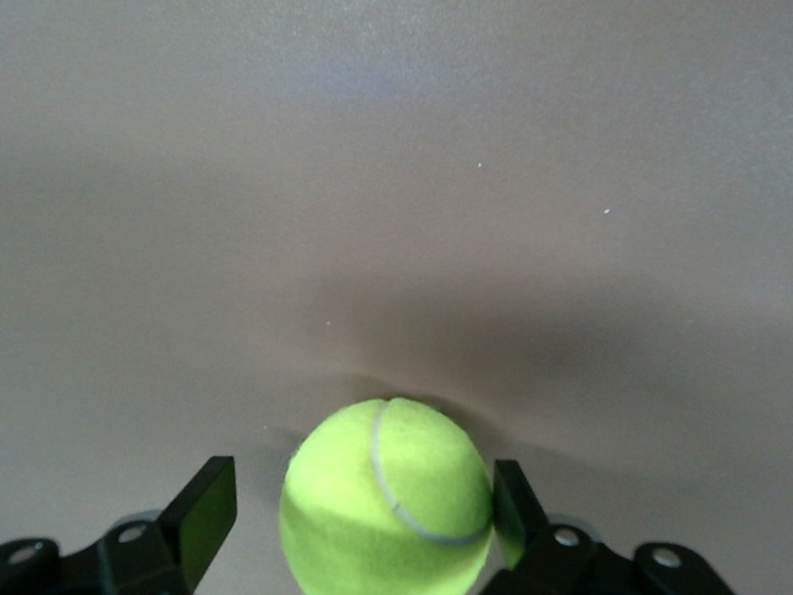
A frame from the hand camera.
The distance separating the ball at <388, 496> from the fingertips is 4.0 cm.
